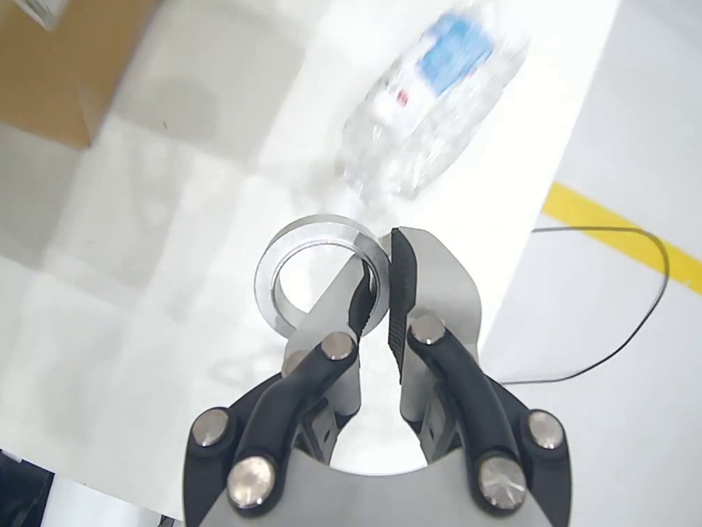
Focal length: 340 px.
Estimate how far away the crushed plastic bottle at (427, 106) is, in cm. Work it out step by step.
Physical span ≈ 16.3 cm
Opposite edges: (346, 202), (504, 17)
Span in pixels = √((504 − 346)² + (202 − 17)²) = 243 px
Distance = focal length × physical span ÷ span in pixels = 340 × 16.3 ÷ 243 = 22.8 cm
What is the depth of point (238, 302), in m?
0.256
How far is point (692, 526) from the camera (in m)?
1.061
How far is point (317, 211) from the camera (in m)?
0.264
